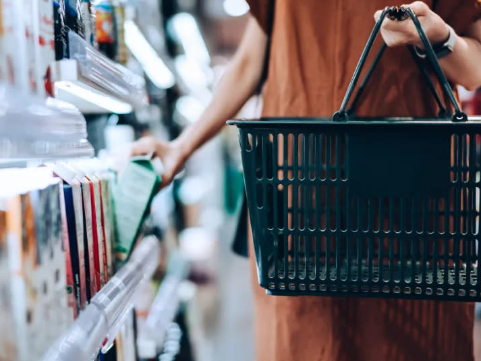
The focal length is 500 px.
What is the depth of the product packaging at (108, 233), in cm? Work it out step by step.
Opposite edges: (104, 175), (111, 275)
Physical span ≈ 24.7 cm
Span in the image = √((111 − 104)² + (275 − 175)²) = 100 px
Depth = focal length × physical span ÷ span in the image = 500 × 24.7 ÷ 100 = 123.5 cm
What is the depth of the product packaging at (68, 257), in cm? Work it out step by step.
Opposite edges: (59, 185), (75, 317)
Physical span ≈ 25.2 cm
Span in the image = √((75 − 59)² + (317 − 185)²) = 133 px
Depth = focal length × physical span ÷ span in the image = 500 × 25.2 ÷ 133 = 94.7 cm
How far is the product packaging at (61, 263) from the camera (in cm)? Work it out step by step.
Opposite edges: (53, 183), (66, 327)
Physical span ≈ 25.4 cm
Span in the image = √((66 − 53)² + (327 − 183)²) = 145 px
Depth = focal length × physical span ÷ span in the image = 500 × 25.4 ÷ 145 = 87.6 cm
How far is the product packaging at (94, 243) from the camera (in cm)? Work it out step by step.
Opposite edges: (86, 175), (94, 294)
Physical span ≈ 25.8 cm
Span in the image = √((94 − 86)² + (294 − 175)²) = 119 px
Depth = focal length × physical span ÷ span in the image = 500 × 25.8 ÷ 119 = 108.4 cm
